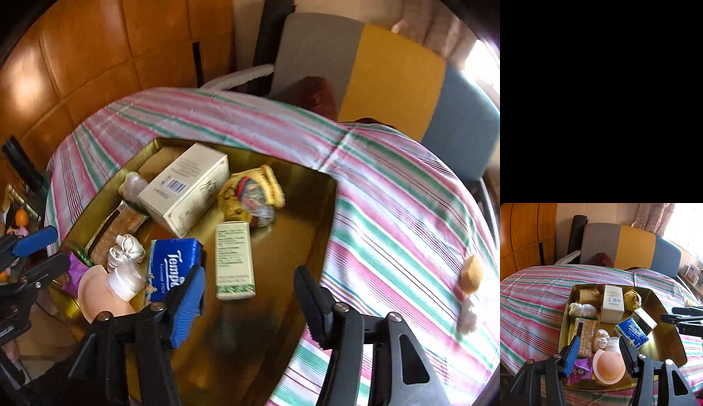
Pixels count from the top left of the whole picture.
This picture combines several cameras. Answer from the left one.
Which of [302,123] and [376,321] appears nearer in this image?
[376,321]

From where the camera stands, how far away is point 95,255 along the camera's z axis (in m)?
0.181

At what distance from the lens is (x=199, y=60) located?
0.843m

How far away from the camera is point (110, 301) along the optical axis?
0.139 metres

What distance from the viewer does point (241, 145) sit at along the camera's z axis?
315 mm

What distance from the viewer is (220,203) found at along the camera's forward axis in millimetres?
188

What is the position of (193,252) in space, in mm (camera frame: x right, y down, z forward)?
(-51, 32, 172)

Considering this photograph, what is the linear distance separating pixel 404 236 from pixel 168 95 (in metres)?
0.717

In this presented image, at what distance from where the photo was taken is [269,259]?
0.662 ft

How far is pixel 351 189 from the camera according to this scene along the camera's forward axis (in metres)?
0.256

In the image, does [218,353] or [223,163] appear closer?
[218,353]

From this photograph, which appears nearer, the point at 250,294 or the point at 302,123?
the point at 250,294

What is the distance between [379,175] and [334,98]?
58.6 cm

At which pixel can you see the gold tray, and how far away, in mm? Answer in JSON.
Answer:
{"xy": [316, 200], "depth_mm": 227}

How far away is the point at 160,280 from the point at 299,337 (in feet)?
0.419

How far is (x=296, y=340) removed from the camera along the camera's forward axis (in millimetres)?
117

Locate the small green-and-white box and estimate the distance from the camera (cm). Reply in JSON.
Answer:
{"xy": [235, 261], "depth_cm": 16.2}

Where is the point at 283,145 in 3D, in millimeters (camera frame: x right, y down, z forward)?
(61, -127, 312)

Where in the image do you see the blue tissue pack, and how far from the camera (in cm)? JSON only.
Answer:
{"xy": [173, 266], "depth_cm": 16.4}

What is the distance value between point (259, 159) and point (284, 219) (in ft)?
0.256
